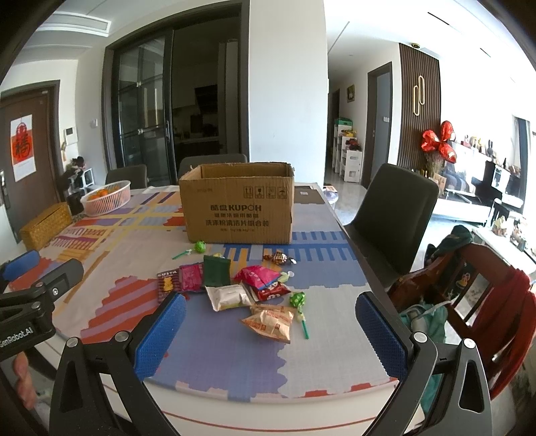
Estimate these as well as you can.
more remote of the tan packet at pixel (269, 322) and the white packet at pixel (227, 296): the white packet
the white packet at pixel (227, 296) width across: 3.4 centimeters
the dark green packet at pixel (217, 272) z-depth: 34.4 centimeters
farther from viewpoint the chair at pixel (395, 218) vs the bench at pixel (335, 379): the chair
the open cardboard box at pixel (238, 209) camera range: 40.5 centimeters
